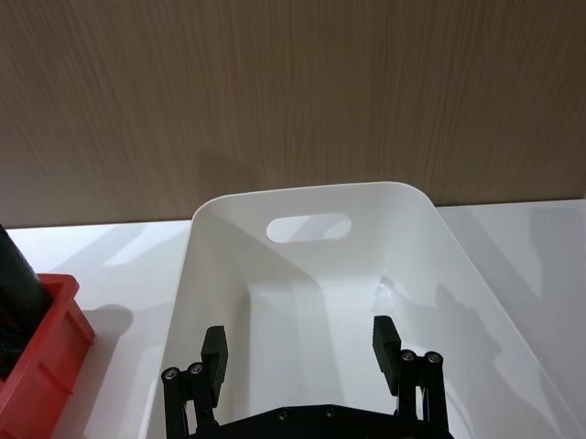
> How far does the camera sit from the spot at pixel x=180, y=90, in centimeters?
37.1 centimeters
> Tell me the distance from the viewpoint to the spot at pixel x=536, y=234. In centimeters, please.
42.0 centimeters
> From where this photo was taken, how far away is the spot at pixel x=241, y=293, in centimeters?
36.4 centimeters
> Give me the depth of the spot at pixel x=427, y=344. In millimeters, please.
310 millimeters
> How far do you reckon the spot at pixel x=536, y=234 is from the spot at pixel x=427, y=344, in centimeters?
22.2 centimeters
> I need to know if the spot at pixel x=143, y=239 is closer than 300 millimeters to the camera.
no
